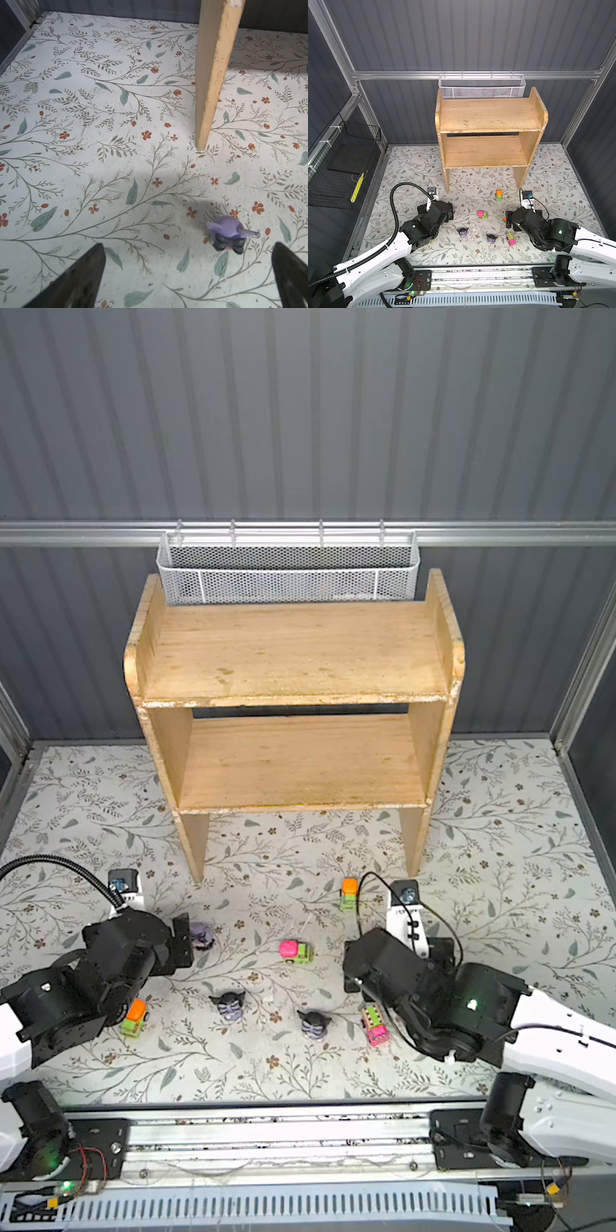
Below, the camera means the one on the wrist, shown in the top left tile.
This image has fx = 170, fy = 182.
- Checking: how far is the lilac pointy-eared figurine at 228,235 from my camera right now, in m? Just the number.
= 0.16
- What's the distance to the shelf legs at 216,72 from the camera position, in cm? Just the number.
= 15
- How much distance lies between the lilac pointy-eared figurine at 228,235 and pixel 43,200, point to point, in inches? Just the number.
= 9
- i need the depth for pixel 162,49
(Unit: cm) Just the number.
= 39
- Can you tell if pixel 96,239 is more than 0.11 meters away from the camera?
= Yes.
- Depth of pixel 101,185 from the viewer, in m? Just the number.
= 0.26
